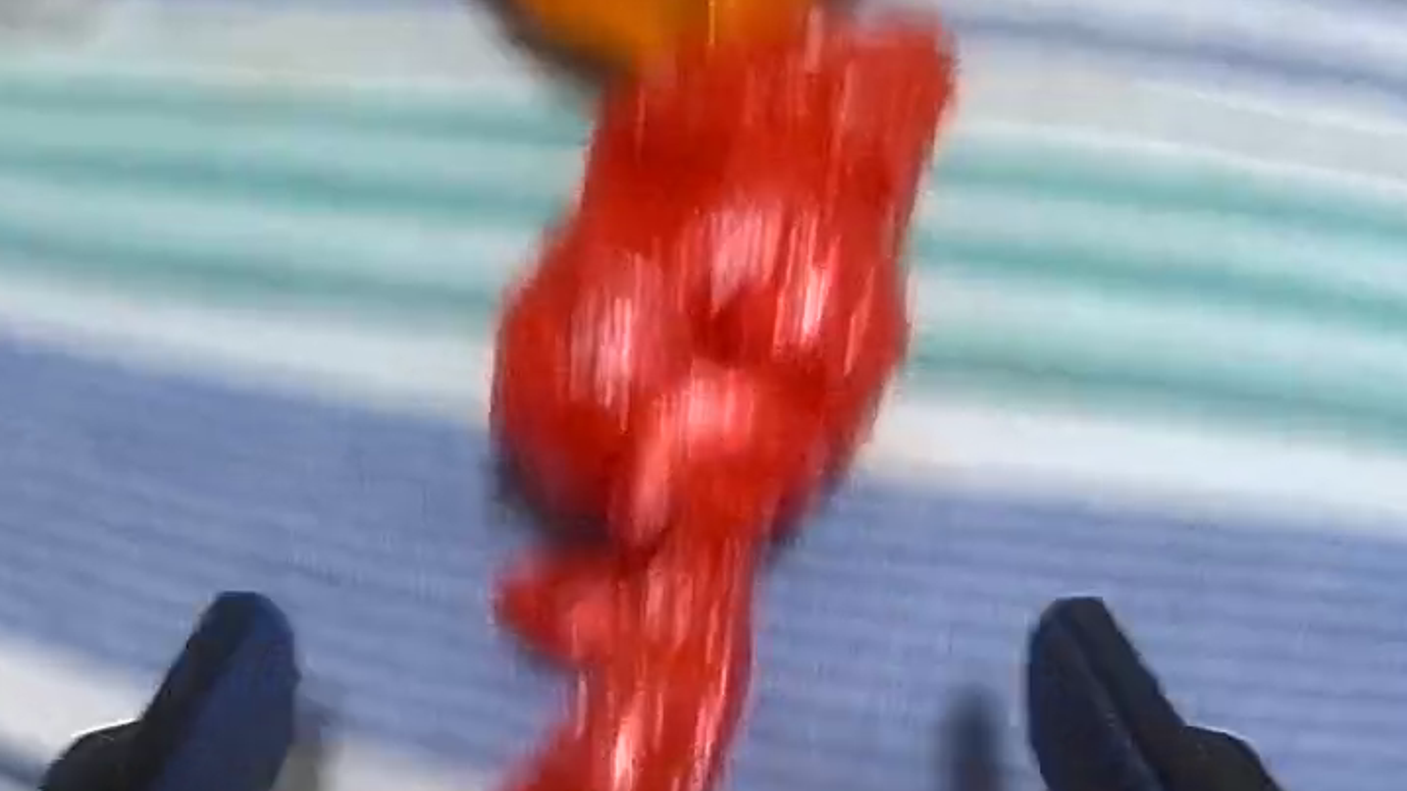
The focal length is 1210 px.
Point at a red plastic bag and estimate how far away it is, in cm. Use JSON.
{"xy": [701, 350], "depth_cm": 14.5}
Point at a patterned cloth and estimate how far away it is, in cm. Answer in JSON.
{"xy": [1323, 315], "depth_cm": 16.6}
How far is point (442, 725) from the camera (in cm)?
14.2
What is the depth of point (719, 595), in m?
0.134
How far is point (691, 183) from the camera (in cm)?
15.6
